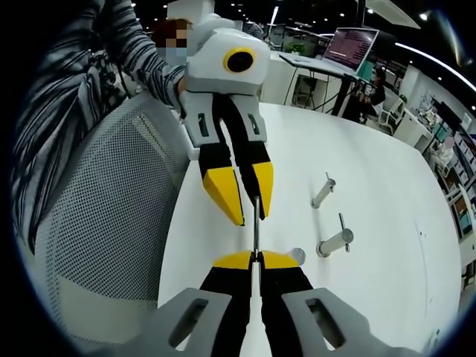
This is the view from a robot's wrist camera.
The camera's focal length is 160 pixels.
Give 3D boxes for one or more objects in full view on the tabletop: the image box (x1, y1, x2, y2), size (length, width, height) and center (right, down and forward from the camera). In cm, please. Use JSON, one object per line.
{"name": "silver metal cylinder", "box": [316, 228, 353, 257], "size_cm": [2.1, 1.8, 6.5], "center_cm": [12.4, 8.8, 16.8]}
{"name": "silver metal cylinder", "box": [311, 178, 336, 209], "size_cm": [1.4, 1.3, 6.3], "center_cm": [12.9, 2.6, 21.9]}

